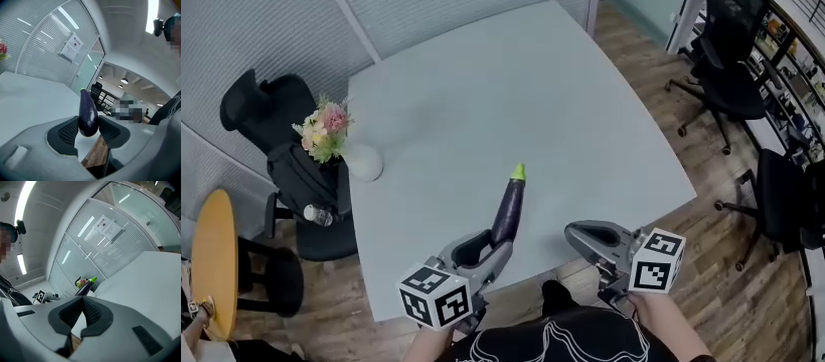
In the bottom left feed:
The camera sees pixel (49,248) at a depth of 1.87 m.
The camera is separated from pixel (40,286) by 2.58 m.
As the crow flies, pixel (103,256) to pixel (87,262) is 0.41 m.
In this photo, of pixel (87,262) and pixel (51,230), the one closer to the camera is pixel (87,262).
Between pixel (103,256) and pixel (62,256), the more distant from the lens is pixel (62,256).
